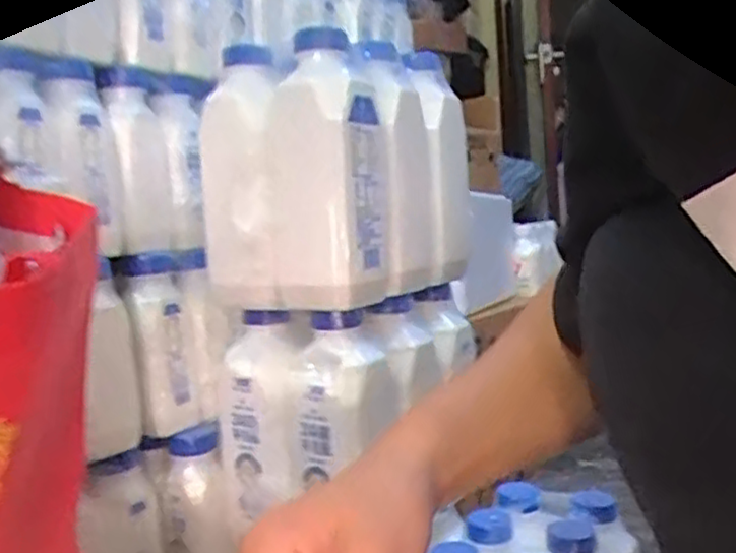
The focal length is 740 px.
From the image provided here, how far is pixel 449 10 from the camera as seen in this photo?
259.2 centimetres

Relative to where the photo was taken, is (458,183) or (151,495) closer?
(151,495)

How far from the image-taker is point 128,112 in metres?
0.615

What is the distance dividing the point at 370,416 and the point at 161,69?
344mm

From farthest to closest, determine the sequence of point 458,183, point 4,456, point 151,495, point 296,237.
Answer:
point 458,183 > point 151,495 > point 296,237 > point 4,456

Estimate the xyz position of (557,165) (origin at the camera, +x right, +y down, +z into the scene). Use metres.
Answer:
(0.587, -0.344, 2.285)

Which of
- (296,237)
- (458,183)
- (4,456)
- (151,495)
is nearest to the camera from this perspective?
(4,456)

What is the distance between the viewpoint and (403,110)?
0.592 metres

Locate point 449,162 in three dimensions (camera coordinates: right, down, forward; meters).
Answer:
(0.072, -0.101, 0.651)

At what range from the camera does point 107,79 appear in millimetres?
593

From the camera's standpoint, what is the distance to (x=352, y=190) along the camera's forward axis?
20.56 inches

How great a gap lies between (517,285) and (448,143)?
661 millimetres

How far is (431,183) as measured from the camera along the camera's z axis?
0.628 meters

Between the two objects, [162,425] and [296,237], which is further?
[162,425]

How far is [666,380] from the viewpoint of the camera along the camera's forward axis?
0.910ft

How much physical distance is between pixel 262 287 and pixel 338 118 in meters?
0.139

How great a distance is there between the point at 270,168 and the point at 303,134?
0.116 ft

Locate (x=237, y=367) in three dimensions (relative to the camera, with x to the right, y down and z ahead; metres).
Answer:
(-0.103, 0.071, 0.580)

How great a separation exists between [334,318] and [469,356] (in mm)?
178

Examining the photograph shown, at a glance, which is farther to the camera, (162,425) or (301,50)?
(162,425)

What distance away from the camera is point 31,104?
56.4 cm

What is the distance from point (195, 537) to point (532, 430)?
0.342 meters

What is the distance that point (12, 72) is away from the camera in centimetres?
51.7
